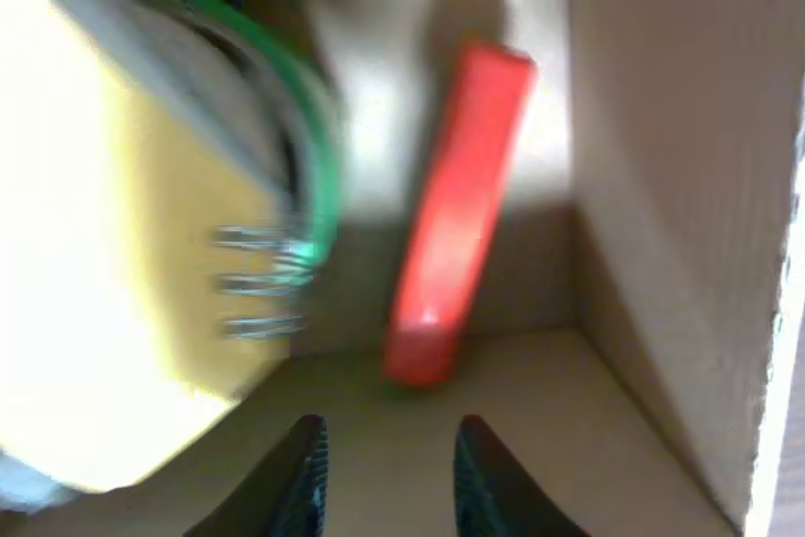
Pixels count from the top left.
### Hey, is the red utility knife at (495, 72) within 6 cm of your fingertips right now? True or false?
false

